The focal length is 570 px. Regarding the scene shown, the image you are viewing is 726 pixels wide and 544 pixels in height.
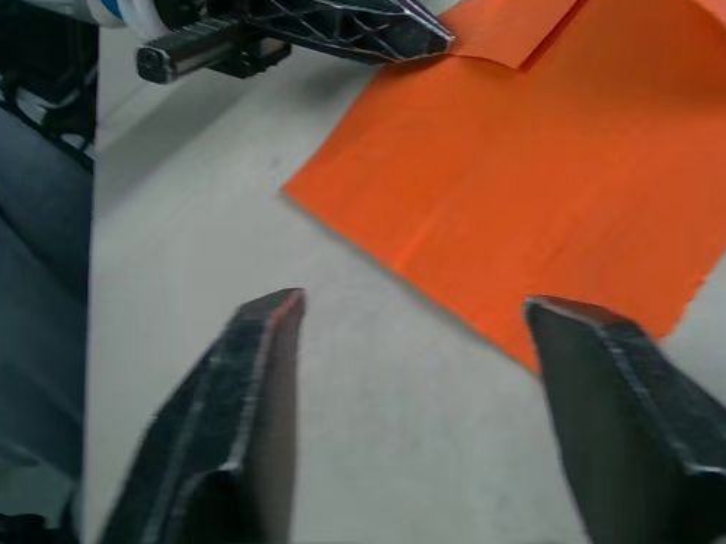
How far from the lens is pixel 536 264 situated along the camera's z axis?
0.503ft

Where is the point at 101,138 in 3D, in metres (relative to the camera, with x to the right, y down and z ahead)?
(-0.170, -0.086, 0.370)

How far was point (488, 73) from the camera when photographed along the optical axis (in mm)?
192

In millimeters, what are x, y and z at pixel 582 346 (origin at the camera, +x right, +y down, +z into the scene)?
(31, 11, 80)

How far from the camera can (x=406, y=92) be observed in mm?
212

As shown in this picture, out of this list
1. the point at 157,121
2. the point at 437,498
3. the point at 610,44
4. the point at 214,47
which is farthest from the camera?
the point at 157,121

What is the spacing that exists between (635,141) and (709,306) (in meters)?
0.051

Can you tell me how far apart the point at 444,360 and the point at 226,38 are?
14.4cm

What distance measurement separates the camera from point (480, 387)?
0.148m

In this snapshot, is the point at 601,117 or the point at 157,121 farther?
the point at 157,121

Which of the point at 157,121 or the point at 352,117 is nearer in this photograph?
the point at 352,117

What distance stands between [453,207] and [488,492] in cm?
8.3

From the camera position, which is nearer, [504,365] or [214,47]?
[504,365]

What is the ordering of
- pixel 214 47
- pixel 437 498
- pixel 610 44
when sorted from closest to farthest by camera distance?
1. pixel 437 498
2. pixel 610 44
3. pixel 214 47

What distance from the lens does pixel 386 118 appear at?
0.698 feet

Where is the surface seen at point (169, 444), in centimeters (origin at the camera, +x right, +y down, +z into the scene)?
(-2.1, 1.9, 6.3)

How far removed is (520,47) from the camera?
185 millimetres

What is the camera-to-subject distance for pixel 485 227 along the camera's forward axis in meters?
0.167

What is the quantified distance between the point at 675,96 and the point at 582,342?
10.5 cm

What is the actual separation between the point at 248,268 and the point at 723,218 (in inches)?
6.30

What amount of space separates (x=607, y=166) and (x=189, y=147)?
0.213 meters

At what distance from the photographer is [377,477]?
15.3 cm

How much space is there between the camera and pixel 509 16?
19.5cm
